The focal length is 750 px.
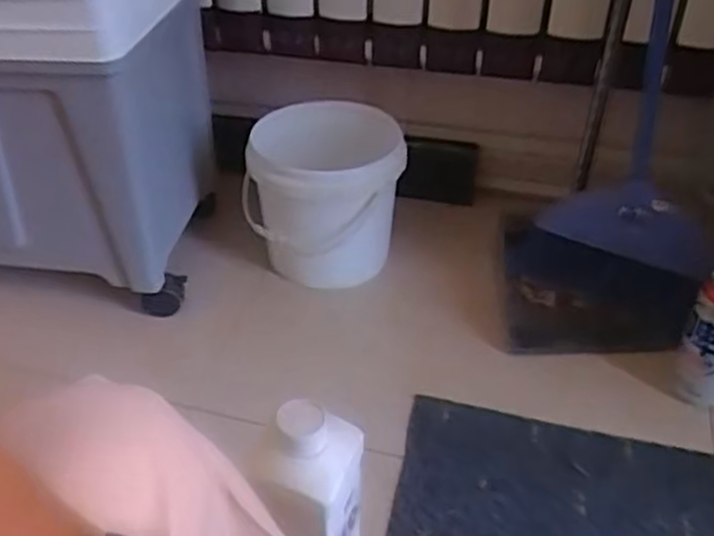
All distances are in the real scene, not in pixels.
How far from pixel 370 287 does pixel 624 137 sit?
0.446 m

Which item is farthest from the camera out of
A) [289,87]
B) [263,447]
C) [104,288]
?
[289,87]

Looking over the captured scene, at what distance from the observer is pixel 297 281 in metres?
1.109

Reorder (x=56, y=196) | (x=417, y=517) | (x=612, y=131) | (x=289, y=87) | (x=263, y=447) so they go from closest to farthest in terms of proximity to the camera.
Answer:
(x=263, y=447), (x=417, y=517), (x=56, y=196), (x=612, y=131), (x=289, y=87)

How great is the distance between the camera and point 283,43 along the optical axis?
3.850 feet

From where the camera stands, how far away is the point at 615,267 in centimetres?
104.6

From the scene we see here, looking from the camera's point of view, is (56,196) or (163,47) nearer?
(56,196)

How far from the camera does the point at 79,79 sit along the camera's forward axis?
806mm

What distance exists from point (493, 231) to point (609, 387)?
299 millimetres

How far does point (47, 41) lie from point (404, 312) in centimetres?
56.6

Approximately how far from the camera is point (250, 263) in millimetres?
1134

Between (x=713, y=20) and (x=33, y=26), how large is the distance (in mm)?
811

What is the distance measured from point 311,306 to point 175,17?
45.3 cm

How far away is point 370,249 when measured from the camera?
1.101 metres

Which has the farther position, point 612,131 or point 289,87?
point 289,87

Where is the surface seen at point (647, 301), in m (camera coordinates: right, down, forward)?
(0.398, 0.046, 1.055)

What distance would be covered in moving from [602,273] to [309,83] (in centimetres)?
55.8

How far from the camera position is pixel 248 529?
369 mm

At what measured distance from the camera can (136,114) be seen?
1.162 meters

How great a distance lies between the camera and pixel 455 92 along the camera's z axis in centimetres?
118.1

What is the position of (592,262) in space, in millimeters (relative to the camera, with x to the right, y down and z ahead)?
(322, -7, 1047)

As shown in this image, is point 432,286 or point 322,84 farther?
point 322,84

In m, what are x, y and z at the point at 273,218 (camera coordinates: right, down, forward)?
(-0.119, -0.070, 1.053)
